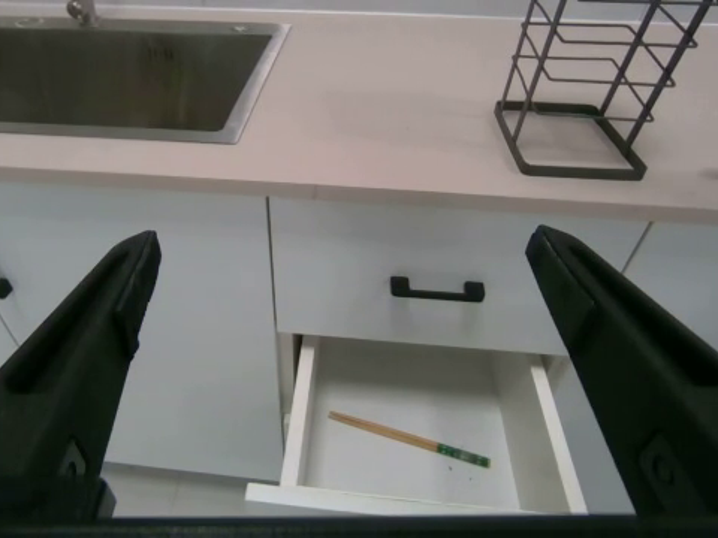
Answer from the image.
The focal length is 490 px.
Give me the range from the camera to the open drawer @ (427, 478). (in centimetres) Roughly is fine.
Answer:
66 centimetres.
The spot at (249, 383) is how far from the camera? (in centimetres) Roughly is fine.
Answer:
67 centimetres.
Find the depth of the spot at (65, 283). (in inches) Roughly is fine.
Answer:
22 inches.
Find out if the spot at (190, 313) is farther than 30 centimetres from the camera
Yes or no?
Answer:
Yes.
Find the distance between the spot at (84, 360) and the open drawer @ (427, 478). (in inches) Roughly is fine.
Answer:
26 inches.
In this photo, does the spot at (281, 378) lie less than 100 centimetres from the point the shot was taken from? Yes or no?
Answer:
Yes.
